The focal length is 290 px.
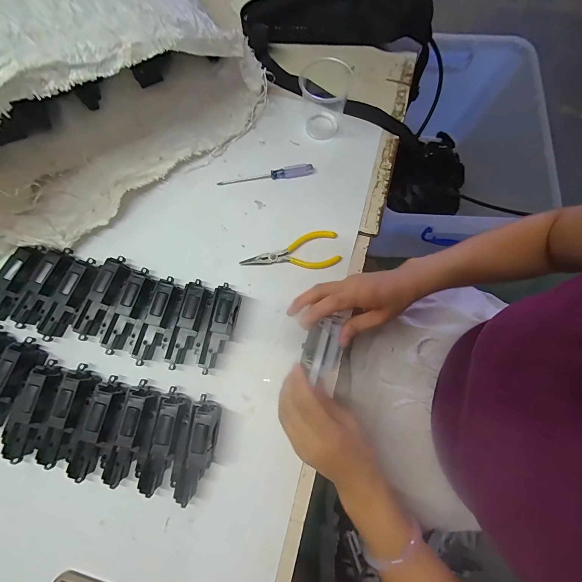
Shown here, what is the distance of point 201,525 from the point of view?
1.015ft

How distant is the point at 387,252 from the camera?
1014 millimetres

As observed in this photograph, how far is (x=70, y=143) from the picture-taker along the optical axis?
1.296 ft

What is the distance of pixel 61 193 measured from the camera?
385mm

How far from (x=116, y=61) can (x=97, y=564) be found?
498 mm

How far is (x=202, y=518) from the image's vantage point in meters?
0.312

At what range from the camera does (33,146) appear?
403 mm

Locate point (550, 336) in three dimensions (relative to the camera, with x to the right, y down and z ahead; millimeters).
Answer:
(200, 36, 226)

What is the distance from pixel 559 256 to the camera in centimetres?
33.7

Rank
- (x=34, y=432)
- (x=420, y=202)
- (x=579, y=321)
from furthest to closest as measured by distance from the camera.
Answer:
(x=420, y=202) > (x=34, y=432) > (x=579, y=321)

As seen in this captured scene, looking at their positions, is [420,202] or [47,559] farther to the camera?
[420,202]

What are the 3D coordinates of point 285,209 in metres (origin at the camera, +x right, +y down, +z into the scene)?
(-0.007, -0.109, 0.391)

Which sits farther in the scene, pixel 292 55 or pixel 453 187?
pixel 453 187

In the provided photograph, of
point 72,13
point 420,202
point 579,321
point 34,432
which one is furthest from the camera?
point 420,202

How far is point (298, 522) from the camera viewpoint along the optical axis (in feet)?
1.016

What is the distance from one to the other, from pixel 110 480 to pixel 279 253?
0.307 m

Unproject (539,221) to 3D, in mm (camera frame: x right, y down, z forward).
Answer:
(285, -80, 336)

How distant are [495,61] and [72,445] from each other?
4.215 ft

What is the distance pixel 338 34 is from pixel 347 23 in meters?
0.018

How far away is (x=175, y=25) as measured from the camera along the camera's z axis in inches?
12.20

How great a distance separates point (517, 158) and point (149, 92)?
117.0cm

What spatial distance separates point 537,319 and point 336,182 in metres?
0.274

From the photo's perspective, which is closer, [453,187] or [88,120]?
[88,120]
